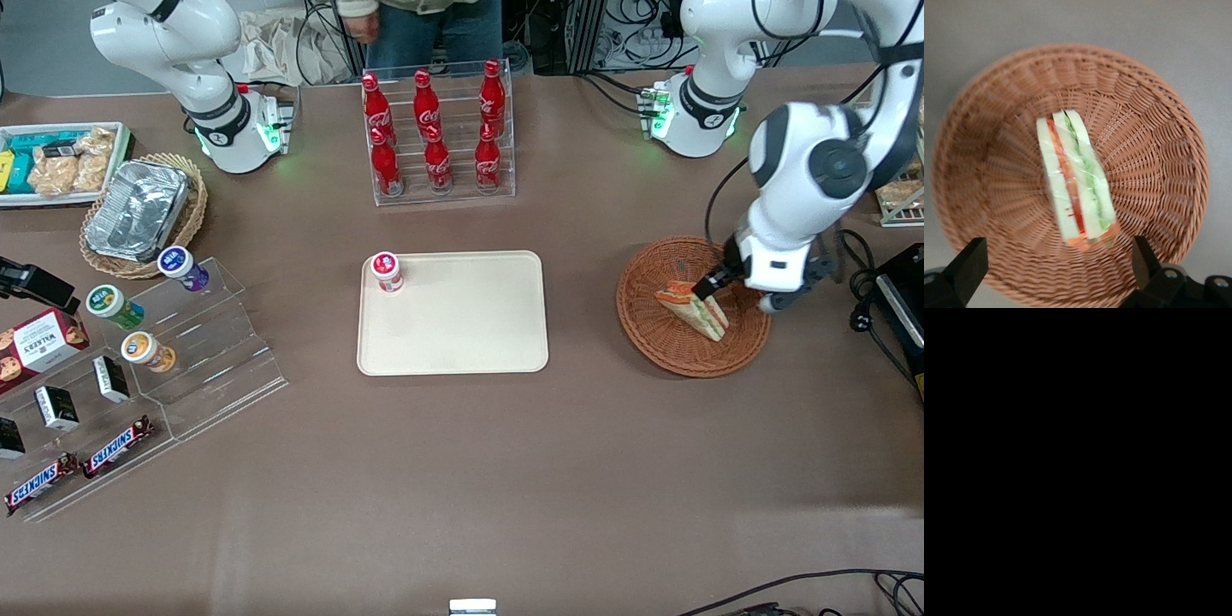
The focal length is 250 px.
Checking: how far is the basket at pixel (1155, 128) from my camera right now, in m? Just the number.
0.276
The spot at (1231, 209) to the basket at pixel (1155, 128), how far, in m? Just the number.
0.151
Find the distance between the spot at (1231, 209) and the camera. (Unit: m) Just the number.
0.305
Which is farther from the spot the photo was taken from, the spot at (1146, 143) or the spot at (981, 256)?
spot at (1146, 143)
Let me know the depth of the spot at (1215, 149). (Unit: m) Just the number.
0.293
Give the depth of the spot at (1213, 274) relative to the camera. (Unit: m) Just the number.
0.323
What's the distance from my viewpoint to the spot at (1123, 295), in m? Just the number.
0.280
